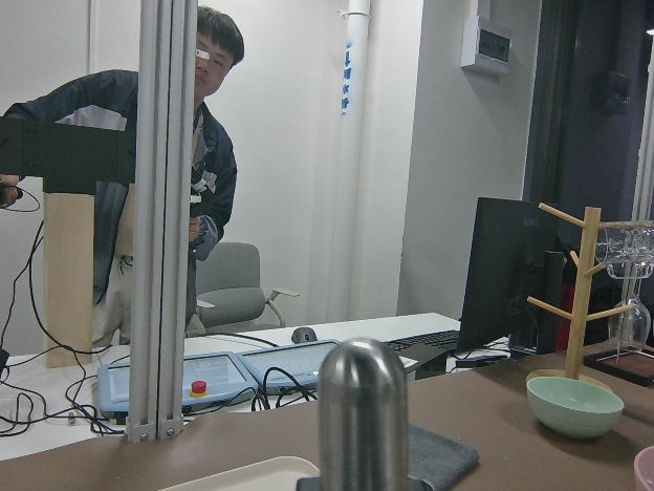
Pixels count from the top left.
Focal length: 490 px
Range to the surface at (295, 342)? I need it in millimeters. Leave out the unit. 1392
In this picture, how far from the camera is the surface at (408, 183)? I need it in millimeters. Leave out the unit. 2474
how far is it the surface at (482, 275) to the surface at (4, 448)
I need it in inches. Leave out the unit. 35.8
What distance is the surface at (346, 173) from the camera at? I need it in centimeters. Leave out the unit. 274.0
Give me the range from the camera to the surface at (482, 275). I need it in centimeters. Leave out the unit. 101.0
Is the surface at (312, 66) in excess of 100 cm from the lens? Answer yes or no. Yes.
